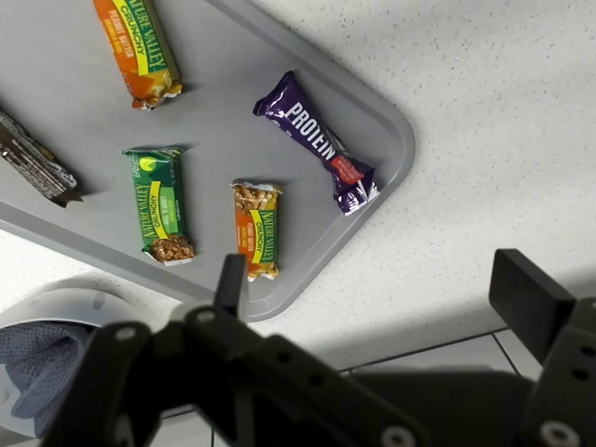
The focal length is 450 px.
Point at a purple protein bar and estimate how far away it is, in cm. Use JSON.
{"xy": [311, 136], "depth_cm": 40.3}
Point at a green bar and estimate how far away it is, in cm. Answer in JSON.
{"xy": [159, 201], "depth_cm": 43.2}
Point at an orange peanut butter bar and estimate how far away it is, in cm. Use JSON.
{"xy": [258, 227], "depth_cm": 45.6}
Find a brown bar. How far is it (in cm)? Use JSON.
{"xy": [4, 140], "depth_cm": 37.8}
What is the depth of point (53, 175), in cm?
40.1
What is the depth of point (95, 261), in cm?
47.3
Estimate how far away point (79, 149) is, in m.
0.42
